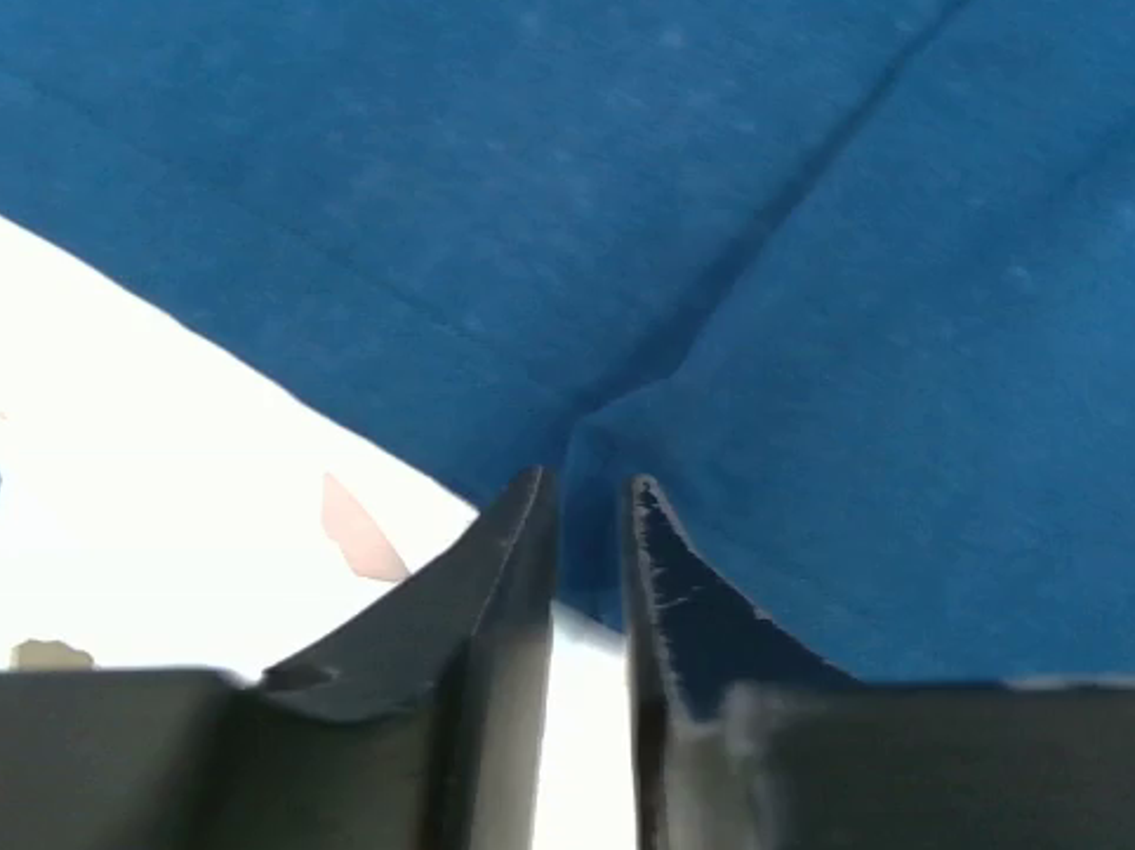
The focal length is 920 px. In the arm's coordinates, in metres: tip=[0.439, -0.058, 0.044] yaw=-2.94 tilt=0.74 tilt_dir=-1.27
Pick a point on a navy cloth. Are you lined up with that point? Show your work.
Navy cloth: pixel (860, 154)
Going straight down, the gripper lands at: (605, 451)
Gap right in the image ≈ 0.046 m
Gap up in the image ≈ 0.056 m
Image right, in the arm's axes = (cos(yaw), sin(yaw)) = (cos(-2.94), sin(-2.94)) = (-0.980, -0.200)
Image up, in the arm's axes = (-sin(yaw), cos(yaw)) = (0.200, -0.980)
Move = gap right × image right + gap up × image up = 0.046 × (-0.980, -0.200) + 0.056 × (0.200, -0.980) = (-0.034, -0.064) m
Goal = tip + move = (0.439, -0.058) + (-0.034, -0.064) = (0.405, -0.122) m
Length of the move = √((-0.034)² + (-0.064)²) = 0.072 m
Lined up (within 0.02 m)? 0.072 ≥ 0.02, so no
